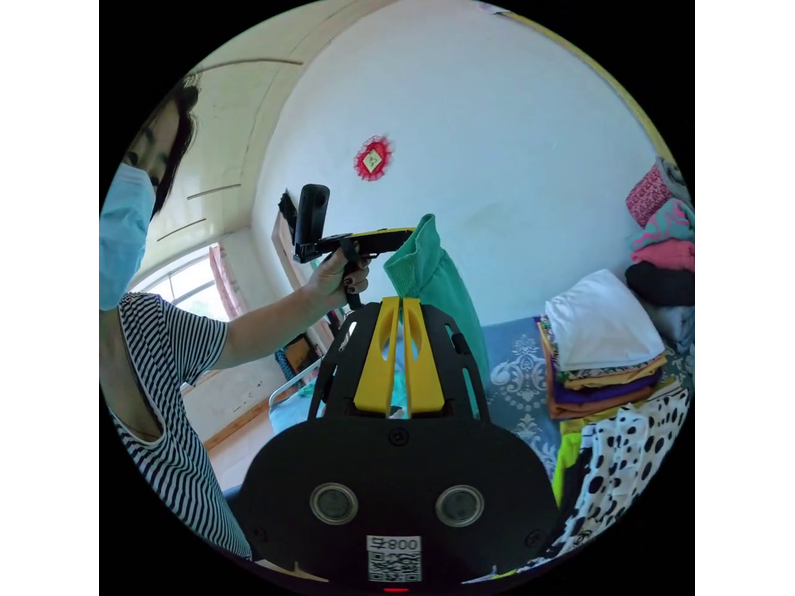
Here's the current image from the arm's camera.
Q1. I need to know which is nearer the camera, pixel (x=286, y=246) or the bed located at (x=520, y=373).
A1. The bed located at (x=520, y=373).

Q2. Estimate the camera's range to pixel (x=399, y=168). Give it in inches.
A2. 43.7 in.

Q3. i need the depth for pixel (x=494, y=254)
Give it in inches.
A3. 38.8 in.

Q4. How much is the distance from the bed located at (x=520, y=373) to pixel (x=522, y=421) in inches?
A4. 10.2 in.

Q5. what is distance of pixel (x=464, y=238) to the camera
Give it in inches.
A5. 41.7 in.

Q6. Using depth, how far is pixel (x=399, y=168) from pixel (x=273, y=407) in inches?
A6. 96.9 in.

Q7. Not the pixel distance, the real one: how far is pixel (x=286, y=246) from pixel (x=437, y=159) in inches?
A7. 124.6 in.

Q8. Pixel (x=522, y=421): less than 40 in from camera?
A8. Yes.

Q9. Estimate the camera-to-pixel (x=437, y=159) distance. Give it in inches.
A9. 36.8 in.

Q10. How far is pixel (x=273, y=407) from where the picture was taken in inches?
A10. 51.3 in.

